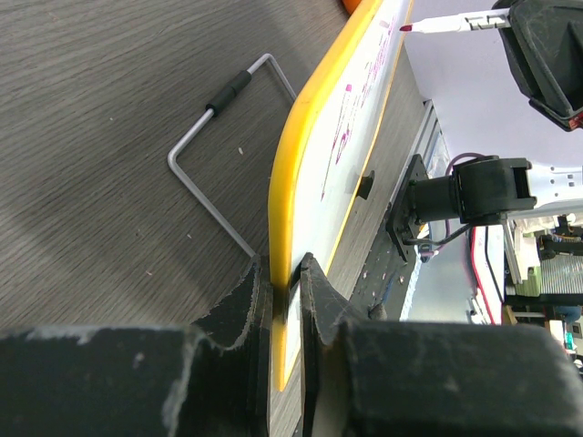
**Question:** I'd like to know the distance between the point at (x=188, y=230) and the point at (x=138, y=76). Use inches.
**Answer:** Roughly 3.7 inches in a straight line.

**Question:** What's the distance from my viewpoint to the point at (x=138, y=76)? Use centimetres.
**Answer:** The depth is 20.7 centimetres.

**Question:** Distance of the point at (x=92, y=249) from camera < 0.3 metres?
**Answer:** yes

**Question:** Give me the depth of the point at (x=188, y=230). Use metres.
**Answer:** I'd estimate 0.220 metres.

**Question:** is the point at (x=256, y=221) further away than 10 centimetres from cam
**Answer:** yes

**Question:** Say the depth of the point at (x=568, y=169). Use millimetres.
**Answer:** About 448 millimetres.

